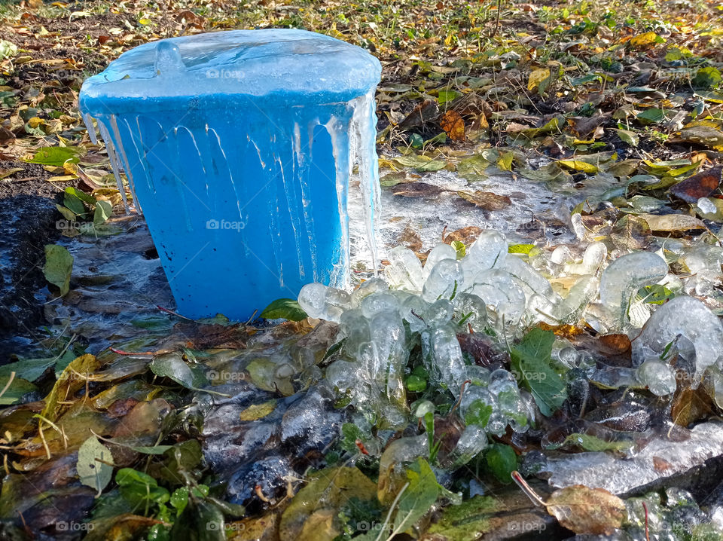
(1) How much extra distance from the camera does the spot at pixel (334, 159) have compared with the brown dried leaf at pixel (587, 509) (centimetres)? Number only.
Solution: 15.0
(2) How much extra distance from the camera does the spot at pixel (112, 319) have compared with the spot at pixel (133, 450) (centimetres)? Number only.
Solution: 20.6
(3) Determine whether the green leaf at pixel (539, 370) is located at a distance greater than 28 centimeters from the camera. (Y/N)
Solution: Y
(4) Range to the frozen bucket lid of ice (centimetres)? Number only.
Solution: 68.1
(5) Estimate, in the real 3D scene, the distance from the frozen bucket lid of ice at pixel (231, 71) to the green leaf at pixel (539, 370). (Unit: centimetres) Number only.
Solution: 35.3
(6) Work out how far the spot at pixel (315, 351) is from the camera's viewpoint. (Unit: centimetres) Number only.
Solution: 70.2
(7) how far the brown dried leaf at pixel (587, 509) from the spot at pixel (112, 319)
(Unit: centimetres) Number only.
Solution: 50.3
